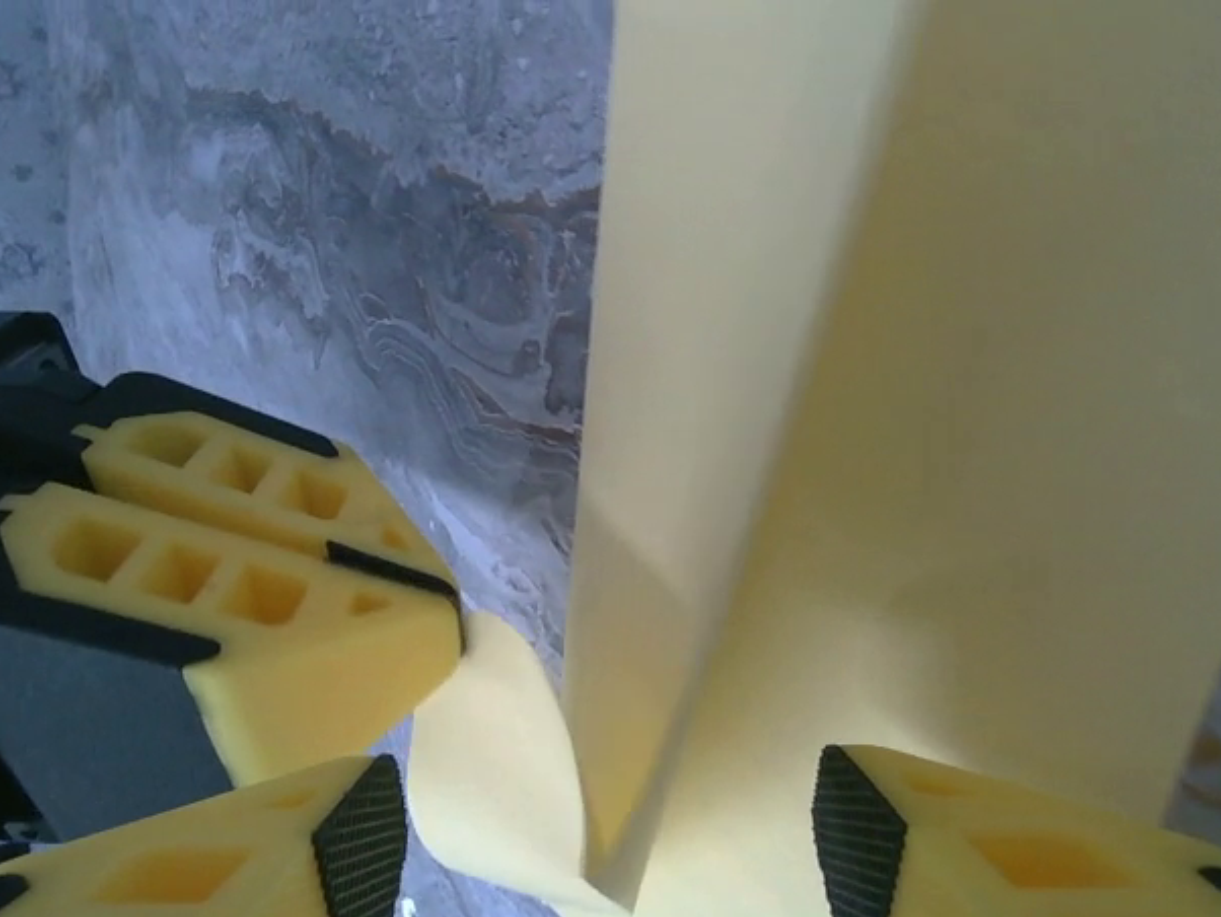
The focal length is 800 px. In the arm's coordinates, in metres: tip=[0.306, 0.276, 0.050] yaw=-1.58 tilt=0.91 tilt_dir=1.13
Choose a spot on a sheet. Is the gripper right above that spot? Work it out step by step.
Sheet: at (964, 406)
Going straight down, the gripper lands at: (793, 707)
Error right in the image ≈ 0.025 m
Error up in the image ≈ 0.044 m
Image right, in the arm's axes = (cos(yaw), sin(yaw)) = (cos(-1.58), sin(-1.58)) = (-0.009, -1.000)
Image up, in the arm's axes = (-sin(yaw), cos(yaw)) = (1.000, -0.009)
Move = error right × image right + error up × image up = 0.025 × (-0.009, -1.000) + 0.044 × (1.000, -0.009) = (0.044, -0.025) m
New position = tip + move = (0.306, 0.276) + (0.044, -0.025) = (0.350, 0.251) m
Distance to move = √(0.044² + (-0.025)²) = 0.051 m
Lined up (within 0.02 m)? 0.051 ≥ 0.02, so no
